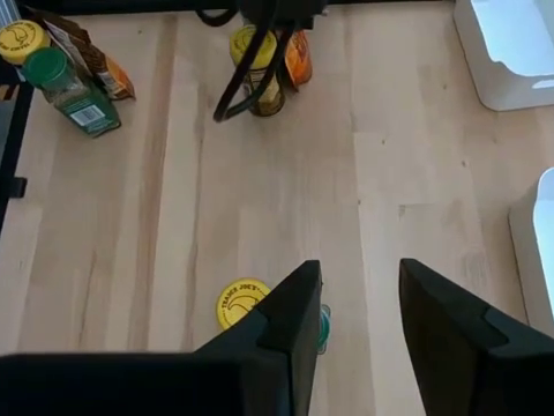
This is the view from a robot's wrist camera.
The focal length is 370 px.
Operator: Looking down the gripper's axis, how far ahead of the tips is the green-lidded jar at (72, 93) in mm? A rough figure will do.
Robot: 318 mm.
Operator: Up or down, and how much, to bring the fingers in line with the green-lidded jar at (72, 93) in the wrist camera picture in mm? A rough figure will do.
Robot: 34 mm up.
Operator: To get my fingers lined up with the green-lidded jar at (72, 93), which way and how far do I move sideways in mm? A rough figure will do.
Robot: 280 mm left.
